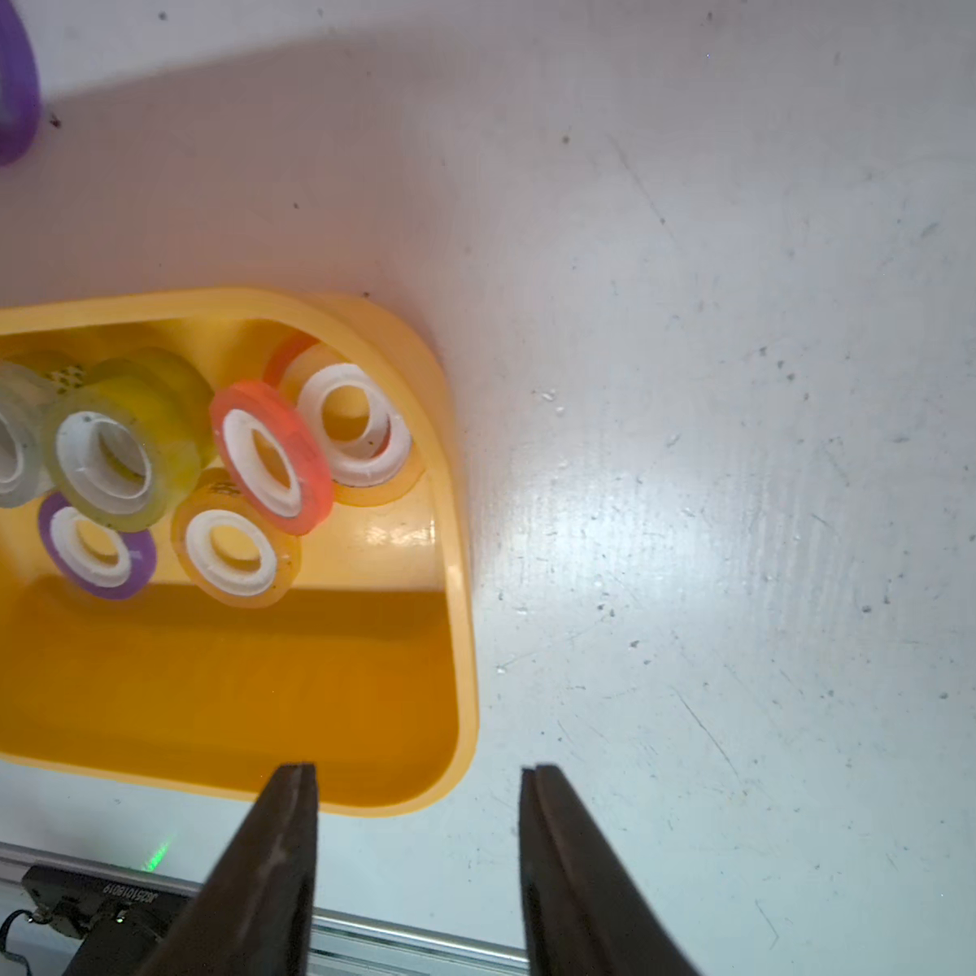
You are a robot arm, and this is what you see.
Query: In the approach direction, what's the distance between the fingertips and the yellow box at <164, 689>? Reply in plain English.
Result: In the pointing direction, the distance still to close between the jaws and the yellow box at <164, 689> is 12.1 centimeters.
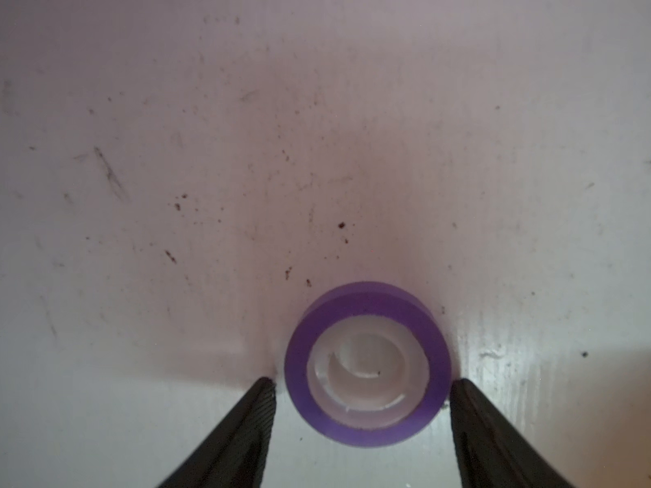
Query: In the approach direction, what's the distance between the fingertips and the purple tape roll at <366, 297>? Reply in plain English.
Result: In the pointing direction, the distance still to close between the jaws and the purple tape roll at <366, 297> is 0.8 centimeters.
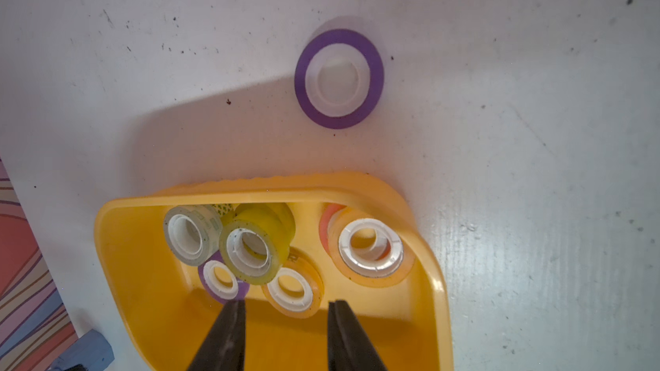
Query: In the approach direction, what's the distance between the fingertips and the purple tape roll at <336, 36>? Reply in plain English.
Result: In the pointing direction, the distance still to close between the jaws and the purple tape roll at <336, 36> is 10.8 centimeters.
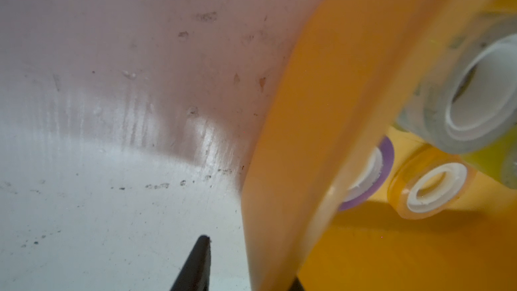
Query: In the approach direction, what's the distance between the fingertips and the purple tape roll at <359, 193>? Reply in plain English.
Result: In the pointing direction, the distance still to close between the jaws and the purple tape roll at <359, 193> is 4.0 centimeters.
